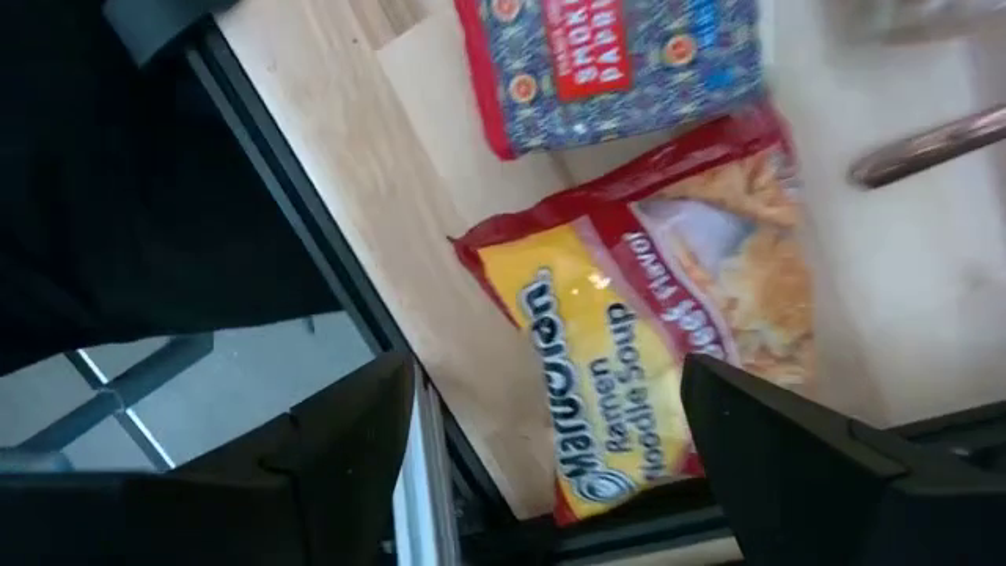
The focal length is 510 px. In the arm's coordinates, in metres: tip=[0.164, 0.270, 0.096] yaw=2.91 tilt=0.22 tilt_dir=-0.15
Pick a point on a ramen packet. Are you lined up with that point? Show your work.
Ramen packet: at (645, 272)
Spot straight below the gripper: (575, 283)
Error right in the image ≈ 0.021 m
Error up in the image ≈ 0.004 m
Image right, in the arm's axes = (cos(yaw), sin(yaw)) = (cos(2.91), sin(2.91)) = (-0.973, 0.230)
Image up, in the arm's axes = (-sin(yaw), cos(yaw)) = (-0.230, -0.973)
Move = error right × image right + error up × image up = 0.021 × (-0.973, 0.230) + 0.004 × (-0.230, -0.973) = (-0.021, 0.001) m
Target = tip + move = (0.164, 0.270) + (-0.021, 0.001) = (0.143, 0.271) m
Length of the move = √((-0.021)² + 0.001²) = 0.021 m
Lined up (within 0.02 m)? 0.021 ≥ 0.02, so no
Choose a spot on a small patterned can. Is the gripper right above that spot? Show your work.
Small patterned can: at (599, 69)
Spot straight below the gripper: (575, 283)
Error right in the image ≈ 0.003 m
Error up in the image ≈ 0.061 m
Image right, in the arm's axes = (cos(yaw), sin(yaw)) = (cos(2.91), sin(2.91)) = (-0.973, 0.230)
Image up, in the arm's axes = (-sin(yaw), cos(yaw)) = (-0.230, -0.973)
Move = error right × image right + error up × image up = 0.003 × (-0.973, 0.230) + 0.061 × (-0.230, -0.973) = (-0.017, -0.059) m
Target = tip + move = (0.164, 0.270) + (-0.017, -0.059) = (0.147, 0.211) m
Length of the move = √((-0.017)² + (-0.059)²) = 0.061 m
Lined up (within 0.02 m)? 0.061 ≥ 0.02, so no
